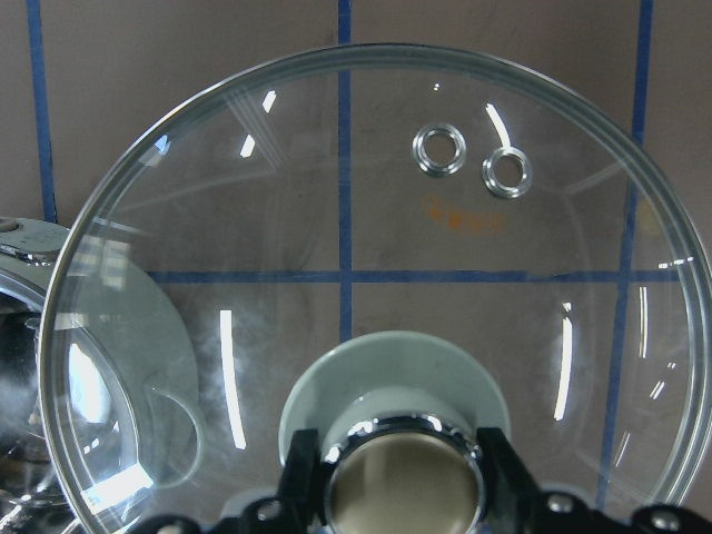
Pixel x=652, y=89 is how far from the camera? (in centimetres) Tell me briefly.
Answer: About 41 cm.
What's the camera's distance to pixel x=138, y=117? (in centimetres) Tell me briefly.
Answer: About 41 cm from the camera.
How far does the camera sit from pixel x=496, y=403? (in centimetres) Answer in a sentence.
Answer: Its depth is about 16 cm.
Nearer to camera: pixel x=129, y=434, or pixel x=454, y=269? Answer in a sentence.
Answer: Pixel x=129, y=434 is the nearer one.
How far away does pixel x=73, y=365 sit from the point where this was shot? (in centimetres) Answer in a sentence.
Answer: Its depth is about 21 cm.
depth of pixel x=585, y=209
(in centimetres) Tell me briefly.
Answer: Roughly 41 cm from the viewpoint.
